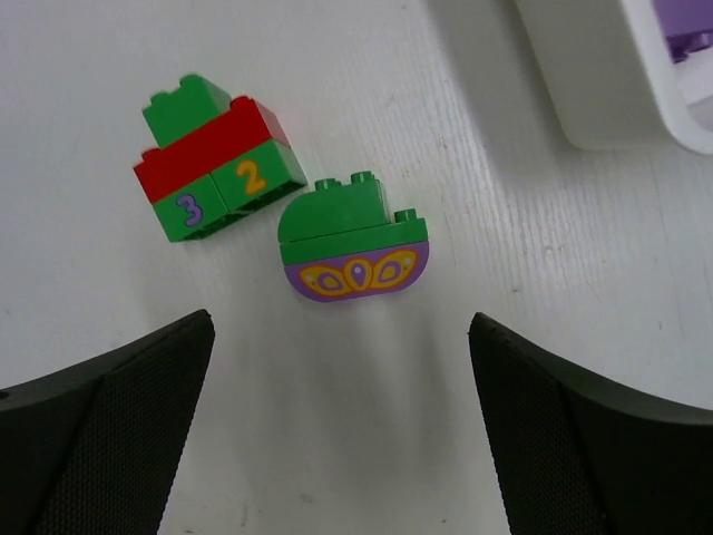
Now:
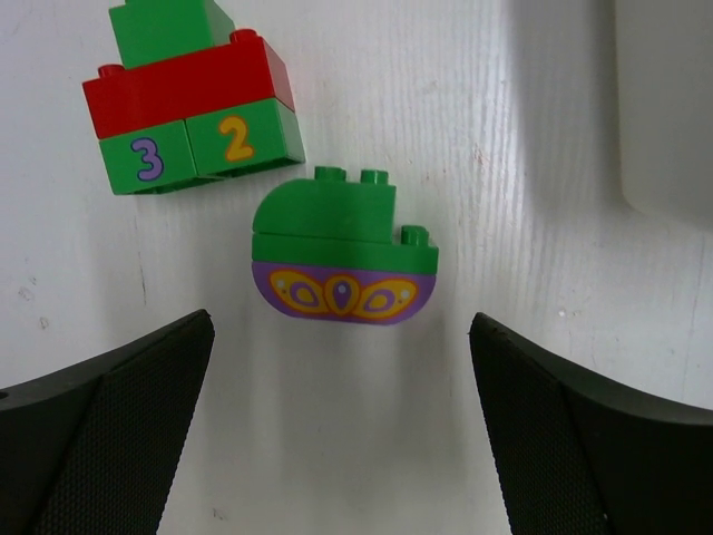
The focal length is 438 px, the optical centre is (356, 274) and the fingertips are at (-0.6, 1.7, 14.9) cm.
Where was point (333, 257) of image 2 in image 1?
[344, 246]
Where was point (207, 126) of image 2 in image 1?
[228, 173]
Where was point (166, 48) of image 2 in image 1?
[187, 126]
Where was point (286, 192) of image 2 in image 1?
[297, 205]
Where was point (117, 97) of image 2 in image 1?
[159, 171]
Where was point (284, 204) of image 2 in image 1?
[298, 215]
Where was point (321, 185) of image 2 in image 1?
[322, 194]
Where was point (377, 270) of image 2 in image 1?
[381, 248]
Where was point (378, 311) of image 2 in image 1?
[390, 280]
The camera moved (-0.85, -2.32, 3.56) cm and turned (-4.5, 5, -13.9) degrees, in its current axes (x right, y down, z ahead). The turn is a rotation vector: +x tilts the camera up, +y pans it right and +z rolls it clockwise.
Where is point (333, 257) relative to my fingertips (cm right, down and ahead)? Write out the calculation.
In image 1: (344, 246)
Lens distortion: small
Corrected for the turn = (344, 246) rotated by (4.5, -5, 13.9) degrees = (317, 205)
Shift in y = 205 - 257 = -52 px
Pixels from centre = 205 - 274 = -69 px
Depth = (focal length * move down - pixels from centre * move ahead) / shift = (438 * (-2.32) - (-69) * 3.56) / (-52) = (-1016.16 - (-245.64)) / (-52) = -770.52 / (-52) = 14.8 cm
Right of the camera = (x - centre x) * depth / focal length = (333 - 356) * 14.8 / 438 = -0.8 cm
Down from the camera = (y - centre y) * depth / focal length = (257 - 274) * 14.8 / 438 = -0.6 cm
From the fingertips = (right, down, depth) - fingertips = (-0.8, -0.6, 14.8) - (-0.6, 1.7, 14.9) = (-0.2, -2.3, -0.1) cm
Between the fingers? no
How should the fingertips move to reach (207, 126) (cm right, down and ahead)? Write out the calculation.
In image 1: (228, 173)
Lens distortion: small
Corrected for the turn = (228, 173) rotated by (4.5, -5, 13.9) degrees = (216, 99)
Shift in y = 99 - 126 = -27 px
Pixels from centre = 99 - 274 = -175 px
Depth = (focal length * move down - pixels from centre * move ahead) / shift = (438 * (-2.32) - (-175) * 3.56) / (-27) = (-1016.16 - (-623)) / (-27) = -393.16 / (-27) = 14.6 cm
Right of the camera = (x - centre x) * depth / focal length = (207 - 356) * 14.6 / 438 = -5.0 cm
Down from the camera = (y - centre y) * depth / focal length = (126 - 274) * 14.6 / 438 = -4.9 cm
From the fingertips = (right, down, depth) - fingertips = (-5.0, -4.9, 14.6) - (-0.6, 1.7, 14.9) = (-4.4, -6.6, -0.3) cm
Between the fingers? no
